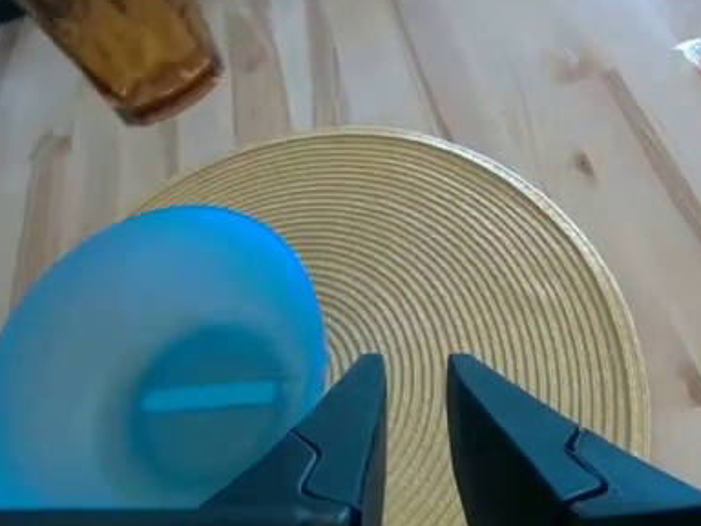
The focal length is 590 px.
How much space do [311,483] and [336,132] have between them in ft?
1.21

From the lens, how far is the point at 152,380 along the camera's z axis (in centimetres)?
33.9

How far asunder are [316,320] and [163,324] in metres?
0.12

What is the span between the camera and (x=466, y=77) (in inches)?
16.26

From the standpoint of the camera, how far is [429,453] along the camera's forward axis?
0.28m

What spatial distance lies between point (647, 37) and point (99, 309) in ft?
1.26

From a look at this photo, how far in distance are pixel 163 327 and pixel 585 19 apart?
1.146 feet

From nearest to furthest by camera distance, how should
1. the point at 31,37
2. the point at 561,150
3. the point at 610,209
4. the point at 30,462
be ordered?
the point at 30,462
the point at 610,209
the point at 561,150
the point at 31,37

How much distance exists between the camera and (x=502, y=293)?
318 mm

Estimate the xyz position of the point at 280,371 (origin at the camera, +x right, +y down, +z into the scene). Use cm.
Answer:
(-3.8, 5.9, 32.3)

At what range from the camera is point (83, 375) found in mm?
323

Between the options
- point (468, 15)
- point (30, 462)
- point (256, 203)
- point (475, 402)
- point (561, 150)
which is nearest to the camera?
point (475, 402)

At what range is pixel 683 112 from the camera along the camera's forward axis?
354 mm

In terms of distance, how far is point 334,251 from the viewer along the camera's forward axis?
0.36 m

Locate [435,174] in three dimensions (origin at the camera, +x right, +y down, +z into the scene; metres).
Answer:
(0.053, -0.055, 0.371)

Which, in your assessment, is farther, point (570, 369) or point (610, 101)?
point (610, 101)

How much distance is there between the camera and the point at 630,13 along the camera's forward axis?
0.41 meters

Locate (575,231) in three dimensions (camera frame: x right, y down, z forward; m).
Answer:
(0.126, -0.018, 0.327)

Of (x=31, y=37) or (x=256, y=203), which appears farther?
(x=31, y=37)

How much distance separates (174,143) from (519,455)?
1.388ft

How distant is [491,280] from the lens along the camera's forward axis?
0.32 meters

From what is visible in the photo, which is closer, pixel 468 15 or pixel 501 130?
pixel 501 130

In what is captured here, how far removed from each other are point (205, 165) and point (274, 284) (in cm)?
15.5
